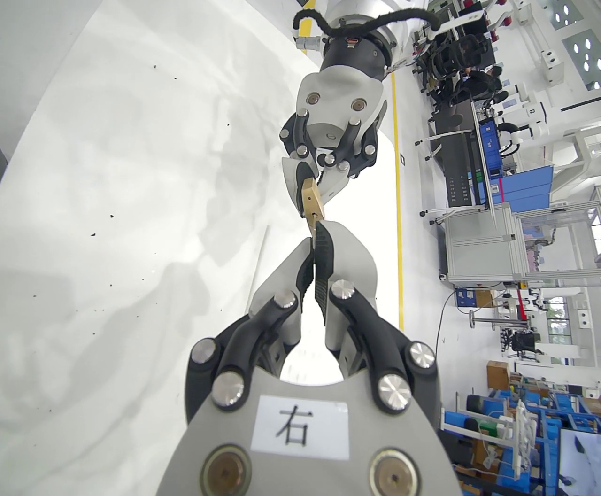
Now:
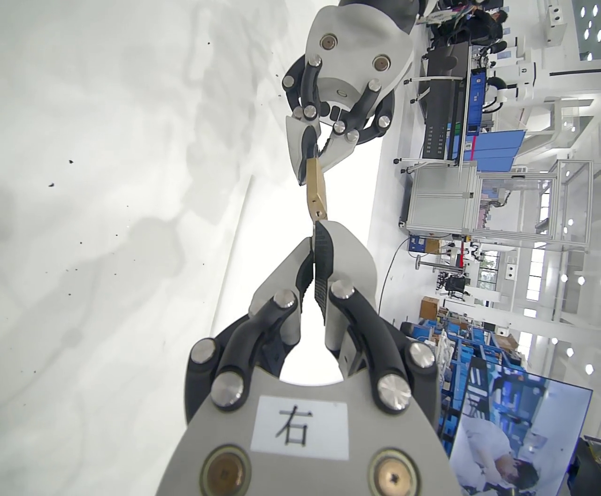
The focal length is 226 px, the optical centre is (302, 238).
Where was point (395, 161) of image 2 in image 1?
[421, 214]
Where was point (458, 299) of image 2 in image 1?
[531, 361]
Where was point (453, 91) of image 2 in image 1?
[466, 143]
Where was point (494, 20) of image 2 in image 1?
[490, 75]
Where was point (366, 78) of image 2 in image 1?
[347, 117]
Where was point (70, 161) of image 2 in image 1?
[111, 216]
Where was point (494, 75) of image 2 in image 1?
[503, 121]
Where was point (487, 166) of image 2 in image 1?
[523, 207]
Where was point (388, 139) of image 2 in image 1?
[409, 193]
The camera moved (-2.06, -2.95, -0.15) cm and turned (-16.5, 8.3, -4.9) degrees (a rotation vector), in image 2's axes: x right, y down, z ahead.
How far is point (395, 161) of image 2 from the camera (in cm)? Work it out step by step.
Same point in image 1: (421, 214)
Lens distortion: small
Without the rotation = (421, 214) rotated by (16.5, -8.3, 4.9) degrees = (392, 157)
Disparity in y = 157 − 161 = -4 px, too small to triangulate
Depth by eye ≈ 248.1 cm
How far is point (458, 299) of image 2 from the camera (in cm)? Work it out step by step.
Same point in image 1: (531, 361)
Lens distortion: too large to triangulate
Depth by eye ≈ 557.2 cm
